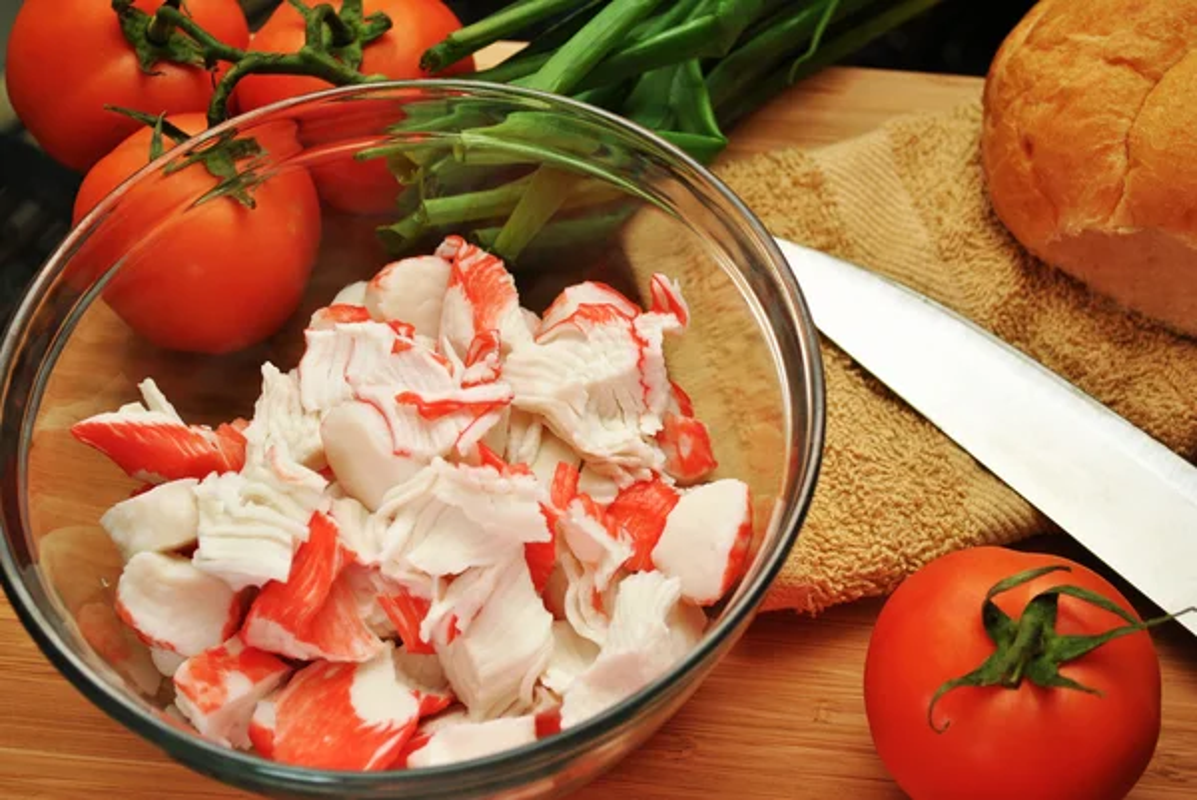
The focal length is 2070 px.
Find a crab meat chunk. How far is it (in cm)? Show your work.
Location: (401, 390)
Endpoints: (308, 348), (491, 427)
Size in pixels = √((491 - 308)² + (427 - 348)²) = 199 px
Real size ≈ 4.9 cm
Distance from the camera = focal length · real size / size in pixels = 2070 · 4.9 / 199 = 51.0 cm
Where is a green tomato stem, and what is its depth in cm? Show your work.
Location: (1038, 639)
Endpoints: (928, 705), (1196, 607)
Size in pixels = √((1196 - 928)² + (705 - 607)²) = 285 px
Real size ≈ 6.6 cm
Distance from the camera = focal length · real size / size in pixels = 2070 · 6.6 / 285 = 47.9 cm
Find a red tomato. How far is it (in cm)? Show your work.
Location: (202, 246)
Endpoints: (88, 240), (316, 252)
Size in pixels = √((316 - 88)² + (252 - 240)²) = 228 px
Real size ≈ 6.1 cm
Distance from the camera = focal length · real size / size in pixels = 2070 · 6.1 / 228 = 55.4 cm
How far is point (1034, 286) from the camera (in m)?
0.592
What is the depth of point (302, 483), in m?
0.483
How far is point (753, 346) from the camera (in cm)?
53.9
